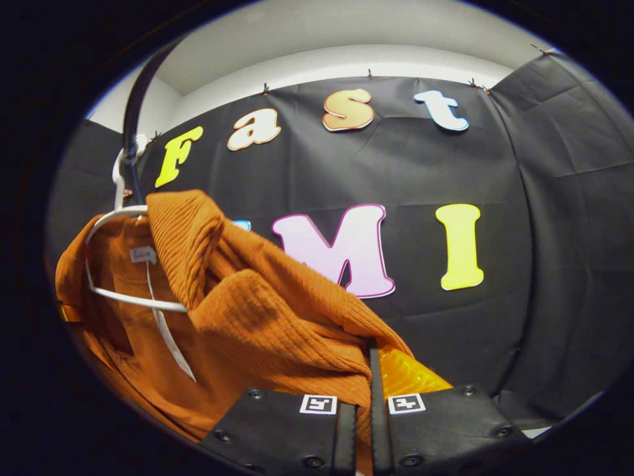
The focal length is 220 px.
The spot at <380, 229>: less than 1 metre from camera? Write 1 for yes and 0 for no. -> 1
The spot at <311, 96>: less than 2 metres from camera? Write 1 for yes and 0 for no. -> 1
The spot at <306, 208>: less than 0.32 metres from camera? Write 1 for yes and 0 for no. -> 0
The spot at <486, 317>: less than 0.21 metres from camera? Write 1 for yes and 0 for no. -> 0
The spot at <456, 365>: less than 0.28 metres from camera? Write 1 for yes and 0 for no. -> 0
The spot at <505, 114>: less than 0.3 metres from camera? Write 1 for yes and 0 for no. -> 0
